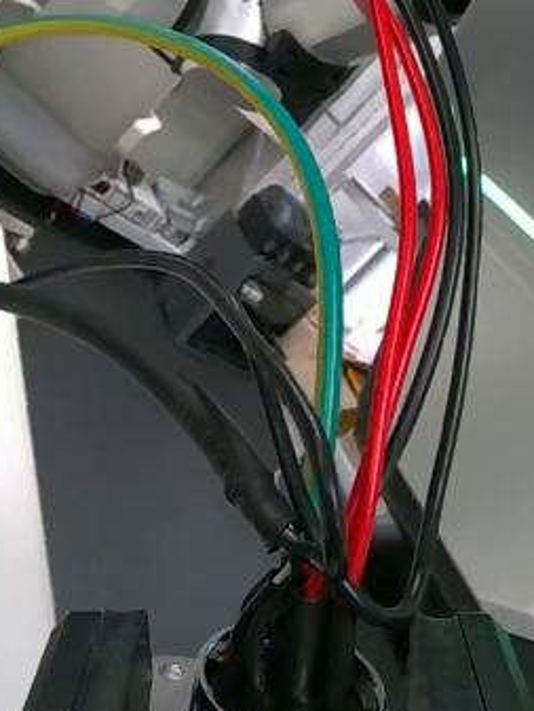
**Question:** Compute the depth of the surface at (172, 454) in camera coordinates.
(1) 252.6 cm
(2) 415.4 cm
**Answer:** 1

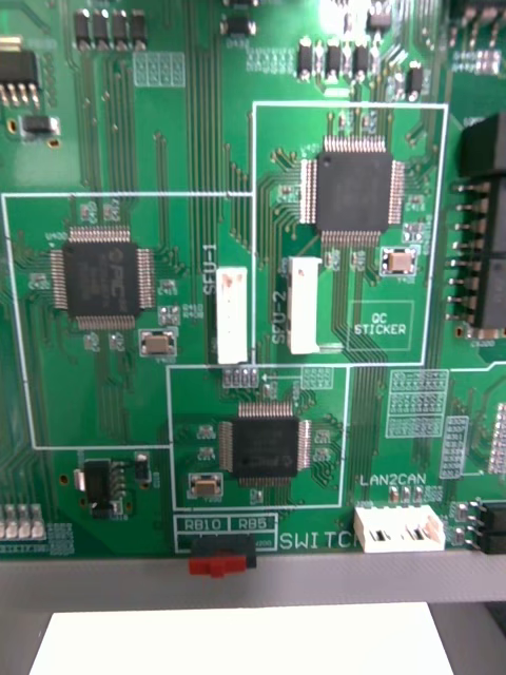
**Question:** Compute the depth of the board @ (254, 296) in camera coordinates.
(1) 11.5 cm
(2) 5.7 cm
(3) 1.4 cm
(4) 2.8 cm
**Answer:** 2

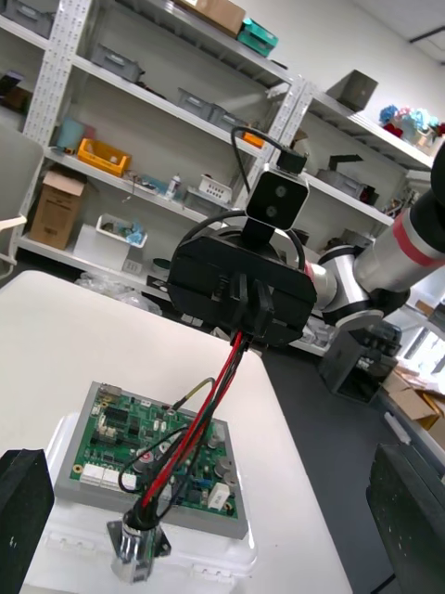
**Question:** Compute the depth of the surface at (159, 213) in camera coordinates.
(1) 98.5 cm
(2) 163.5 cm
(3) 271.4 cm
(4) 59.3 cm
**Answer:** 3

